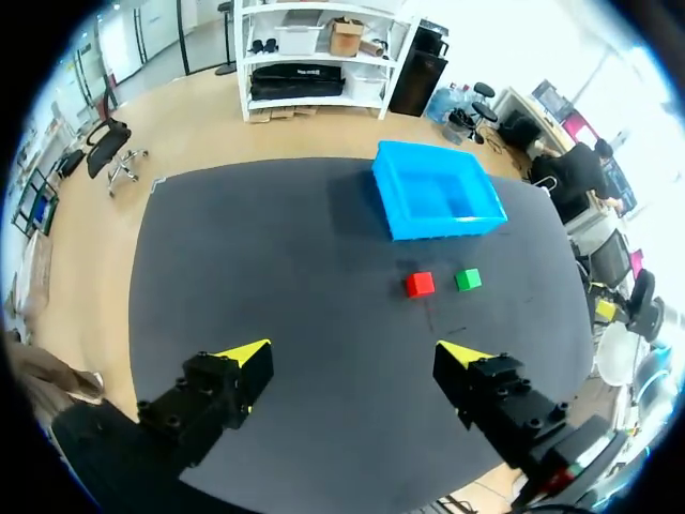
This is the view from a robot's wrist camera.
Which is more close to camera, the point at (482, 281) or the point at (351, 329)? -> point at (351, 329)
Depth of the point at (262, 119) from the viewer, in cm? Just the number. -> 137.6
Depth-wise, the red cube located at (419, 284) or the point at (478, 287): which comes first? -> red cube located at (419, 284)
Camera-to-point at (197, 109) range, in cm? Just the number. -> 134.9
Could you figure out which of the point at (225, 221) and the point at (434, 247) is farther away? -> point at (434, 247)
